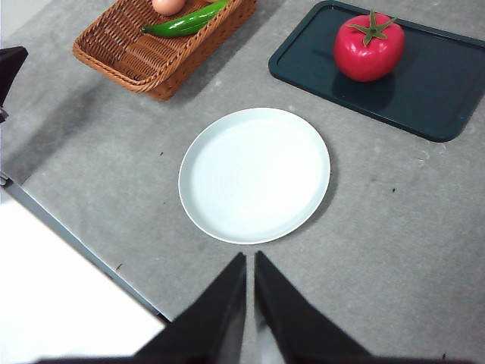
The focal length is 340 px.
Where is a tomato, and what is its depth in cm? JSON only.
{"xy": [369, 45], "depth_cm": 39.7}
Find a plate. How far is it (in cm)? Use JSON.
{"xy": [255, 174], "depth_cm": 42.2}
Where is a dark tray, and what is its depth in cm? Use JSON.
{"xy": [430, 95], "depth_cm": 42.2}
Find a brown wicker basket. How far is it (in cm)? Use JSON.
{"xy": [148, 64], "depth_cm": 55.1}
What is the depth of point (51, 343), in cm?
38.3
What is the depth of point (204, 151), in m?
0.451
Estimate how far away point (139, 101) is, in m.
0.527
